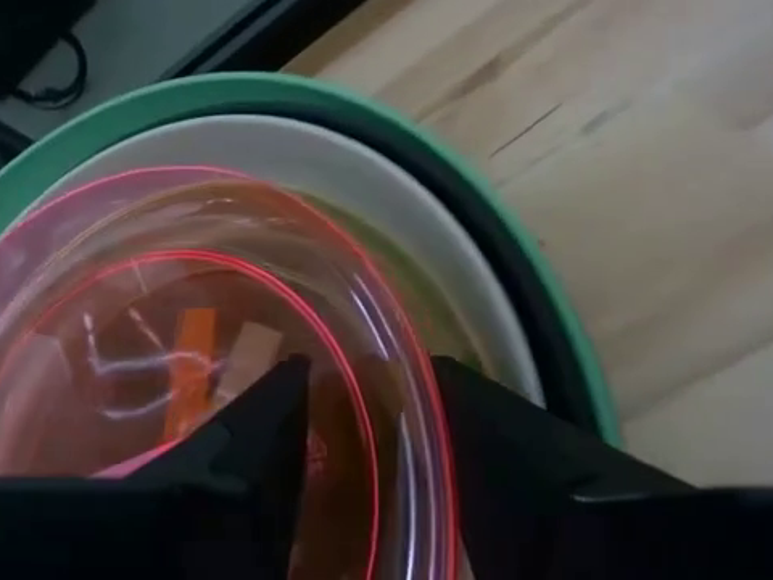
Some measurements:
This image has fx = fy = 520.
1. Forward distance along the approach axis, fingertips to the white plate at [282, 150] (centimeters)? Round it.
Approximately 5 cm.
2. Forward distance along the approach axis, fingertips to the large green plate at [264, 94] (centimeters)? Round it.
Approximately 6 cm.
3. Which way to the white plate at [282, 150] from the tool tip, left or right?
My answer: left.
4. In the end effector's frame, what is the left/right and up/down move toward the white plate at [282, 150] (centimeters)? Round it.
In gripper coordinates, pointing the fingers straight at the white plate at [282, 150] calls for a shift of 2 cm to the left and 4 cm up.
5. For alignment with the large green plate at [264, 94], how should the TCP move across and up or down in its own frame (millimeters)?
The alignment correction needed for the large green plate at [264, 94] in the gripper frame is 29 mm to the left and 59 mm up.
